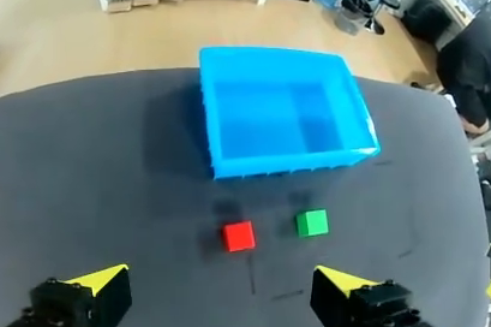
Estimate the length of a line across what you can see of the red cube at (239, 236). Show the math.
Physical span ≈ 3.4 cm
Endpoints: (223, 239), (253, 235)
Span in the image = √((253 − 223)² + (239 − 235)²) = 30 px
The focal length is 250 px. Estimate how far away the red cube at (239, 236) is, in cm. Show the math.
Distance from the camera = focal length × physical span ÷ span in the image = 250 × 3.4 ÷ 30 = 28.3 cm
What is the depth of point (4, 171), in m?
0.281
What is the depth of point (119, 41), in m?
1.257
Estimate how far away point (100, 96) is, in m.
0.343
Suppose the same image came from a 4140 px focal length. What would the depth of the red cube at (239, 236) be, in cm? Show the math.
Distance from the camera = focal length × physical span ÷ span in the image = 4140 × 3.4 ÷ 30 = 469.2 cm
